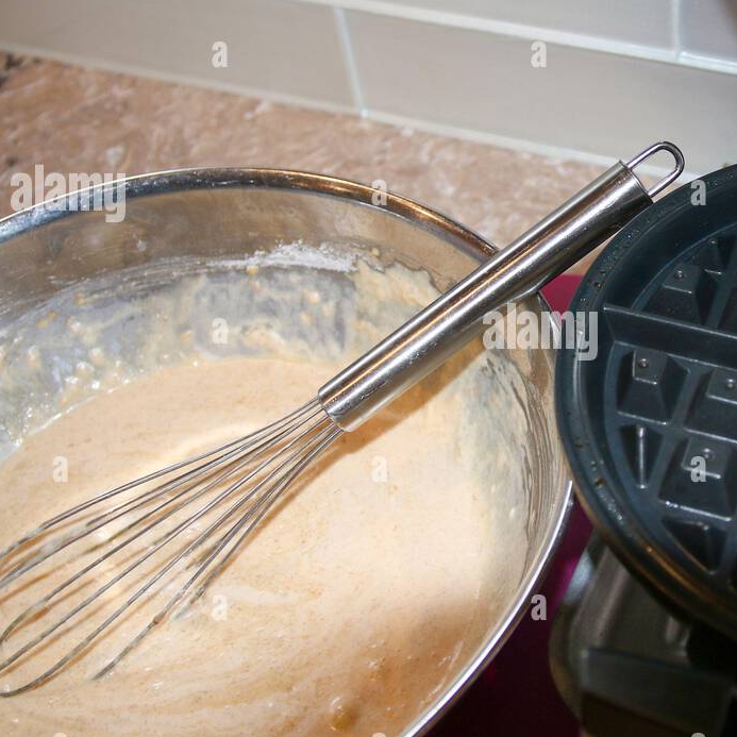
measured distance the metal whisk at <253, 468> to the whisk handle at <490, 290>: 9.8 cm
the metal whisk distance from lens: 54.5 cm
the whisk handle depth estimate: 49.9 cm
the whisk handle actual length: 11.7 cm
